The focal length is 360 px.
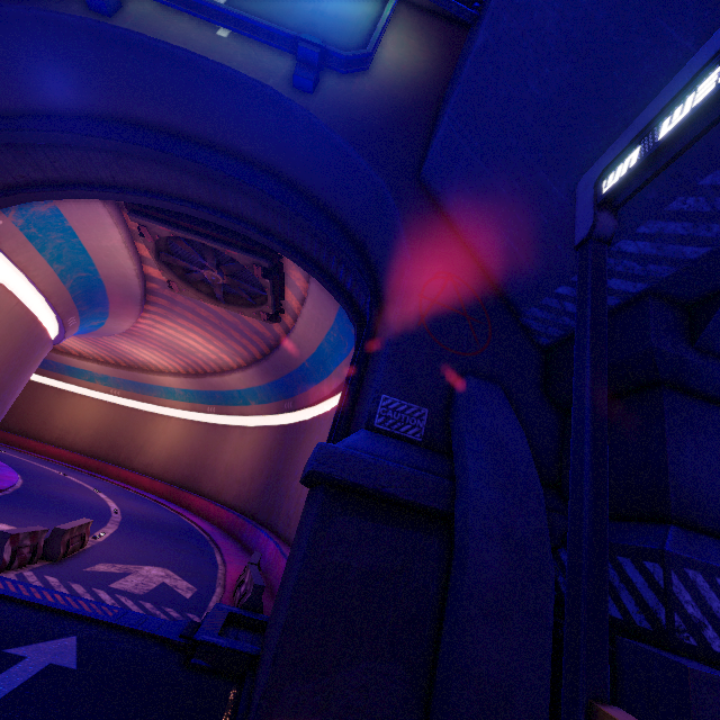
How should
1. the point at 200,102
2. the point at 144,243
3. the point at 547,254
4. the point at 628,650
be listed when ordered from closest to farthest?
the point at 628,650
the point at 547,254
the point at 200,102
the point at 144,243

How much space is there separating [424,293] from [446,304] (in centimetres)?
50

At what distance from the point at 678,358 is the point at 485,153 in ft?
15.5

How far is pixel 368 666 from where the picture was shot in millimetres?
4715

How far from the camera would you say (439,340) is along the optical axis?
7.15 m

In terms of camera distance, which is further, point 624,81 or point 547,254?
point 547,254

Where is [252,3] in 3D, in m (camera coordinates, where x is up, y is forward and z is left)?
(8.65, 8.74, 2.61)

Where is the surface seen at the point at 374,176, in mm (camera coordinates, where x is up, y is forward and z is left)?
(4343, 8500, -332)

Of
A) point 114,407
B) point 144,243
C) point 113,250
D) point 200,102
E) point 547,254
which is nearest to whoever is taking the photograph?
point 547,254

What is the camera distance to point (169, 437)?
124 feet

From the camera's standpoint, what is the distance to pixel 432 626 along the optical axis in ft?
16.5

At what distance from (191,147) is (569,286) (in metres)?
11.1

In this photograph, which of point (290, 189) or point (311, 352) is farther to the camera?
point (311, 352)

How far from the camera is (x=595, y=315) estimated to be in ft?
11.0

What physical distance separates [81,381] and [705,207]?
181 feet

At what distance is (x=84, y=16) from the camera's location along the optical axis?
845cm

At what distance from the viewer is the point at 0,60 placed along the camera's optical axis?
8992 mm

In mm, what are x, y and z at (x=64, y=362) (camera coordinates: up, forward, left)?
(-340, 43500, 35684)

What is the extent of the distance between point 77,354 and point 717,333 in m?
53.6

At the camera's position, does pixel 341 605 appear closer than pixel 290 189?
Yes

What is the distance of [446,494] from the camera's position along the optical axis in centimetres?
541

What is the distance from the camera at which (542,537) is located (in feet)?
14.9

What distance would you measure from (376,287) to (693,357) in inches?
277
